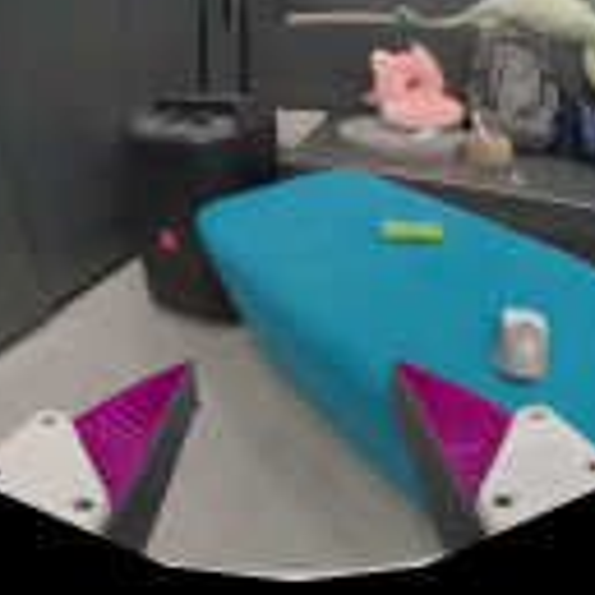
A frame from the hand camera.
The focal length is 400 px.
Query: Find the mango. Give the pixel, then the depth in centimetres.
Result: I can't answer that: there isn't a mango in the photo.
Query: Locate a pink plush and estimate the distance from the camera (centimetres).
Result: (412, 99), 121.3 cm
